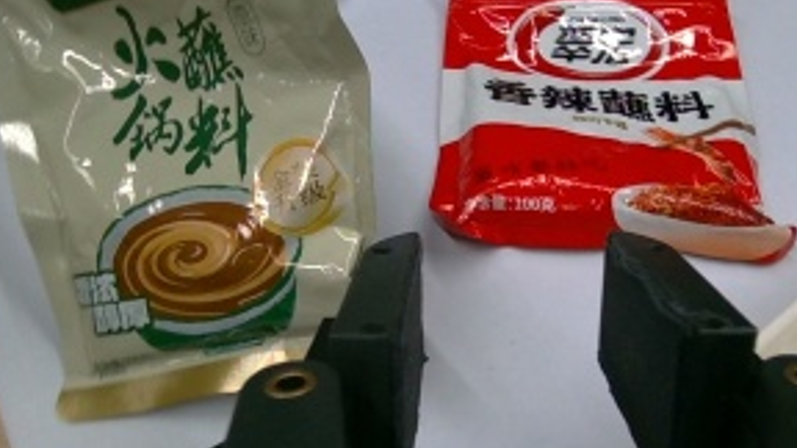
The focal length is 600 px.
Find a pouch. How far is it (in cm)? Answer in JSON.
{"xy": [181, 156], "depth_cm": 18.2}
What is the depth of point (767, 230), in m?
0.236
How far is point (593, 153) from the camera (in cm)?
25.5
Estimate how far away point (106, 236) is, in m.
0.181
